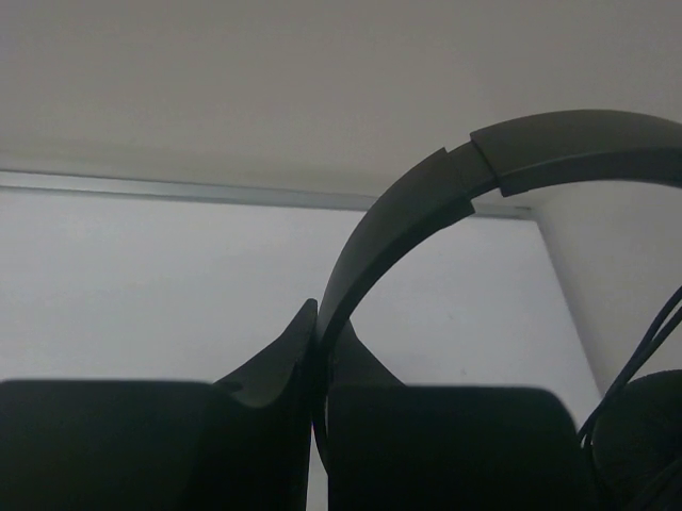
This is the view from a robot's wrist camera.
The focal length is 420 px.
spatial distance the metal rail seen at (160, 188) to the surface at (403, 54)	37.3 cm
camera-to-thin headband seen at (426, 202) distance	8.1 cm
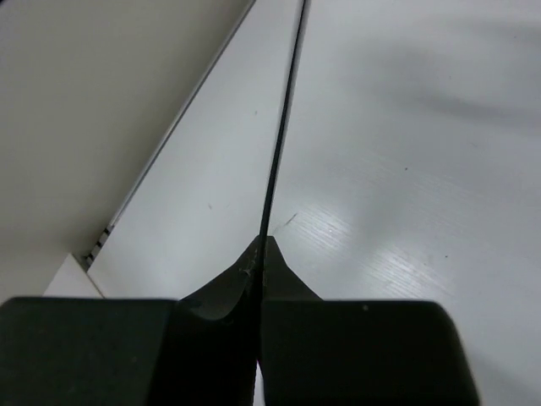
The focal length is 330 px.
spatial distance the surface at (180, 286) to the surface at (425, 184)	38.0 cm
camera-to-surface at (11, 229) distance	55.7 cm
